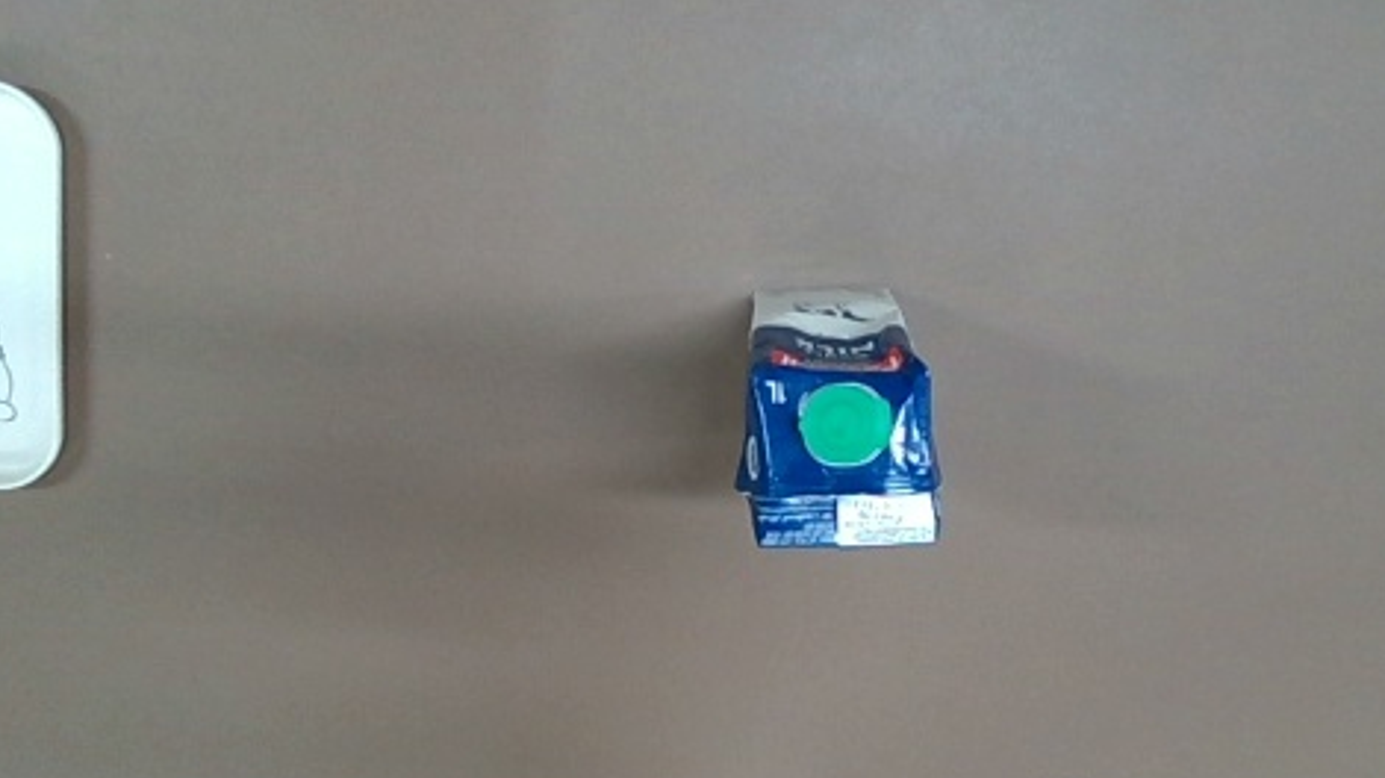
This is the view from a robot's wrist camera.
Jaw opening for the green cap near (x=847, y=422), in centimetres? 3.7cm
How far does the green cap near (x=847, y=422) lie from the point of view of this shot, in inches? 18.2in
